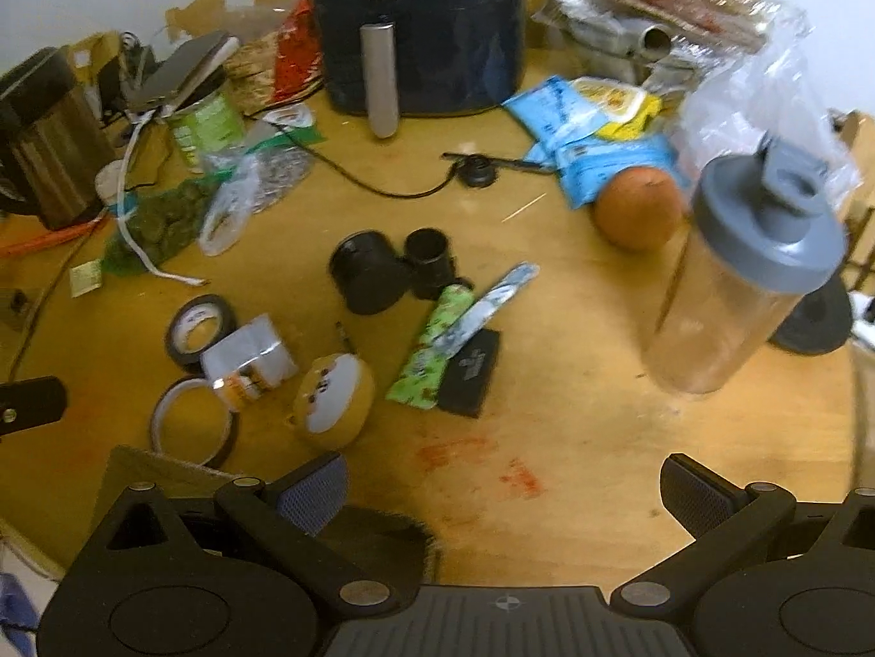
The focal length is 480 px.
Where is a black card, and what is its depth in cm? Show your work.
Position in the image: (470, 373)
Edge pixels: (455, 414), (483, 328)
Size in the image = √((483 - 455)² + (414 - 328)²) = 90 px
Actual size ≈ 6.9 cm
Depth = focal length × actual size / size in the image = 480 × 6.9 / 90 = 36.8 cm
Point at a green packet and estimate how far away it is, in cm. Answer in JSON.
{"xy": [432, 347], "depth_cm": 35.0}
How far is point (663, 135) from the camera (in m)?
0.468
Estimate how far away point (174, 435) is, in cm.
32.5
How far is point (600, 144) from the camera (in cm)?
46.5
